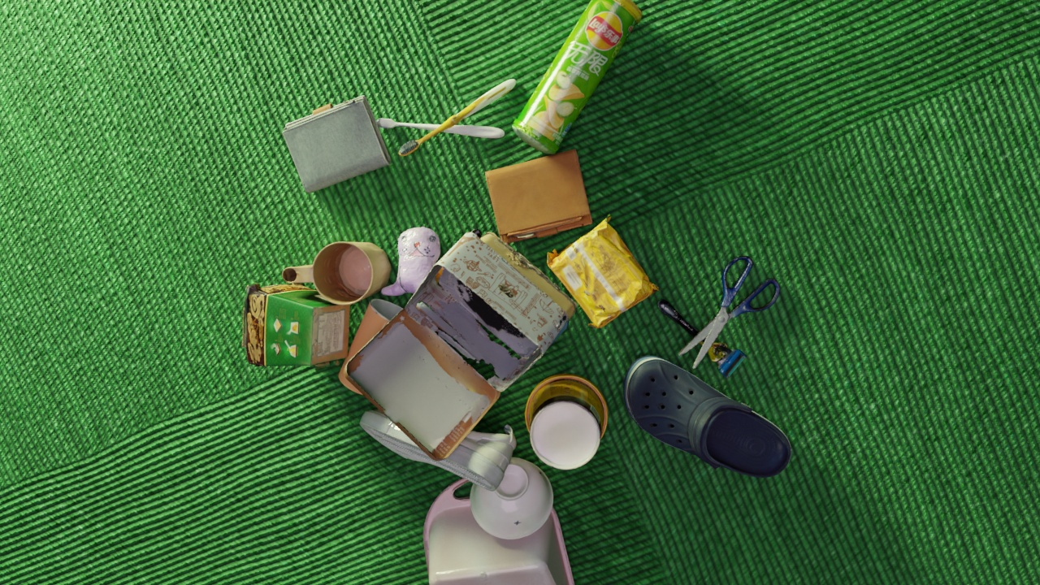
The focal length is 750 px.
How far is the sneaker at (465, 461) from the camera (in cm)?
103.6
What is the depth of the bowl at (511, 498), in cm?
102.9
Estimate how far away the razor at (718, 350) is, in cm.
103.6
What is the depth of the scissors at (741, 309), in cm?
102.3
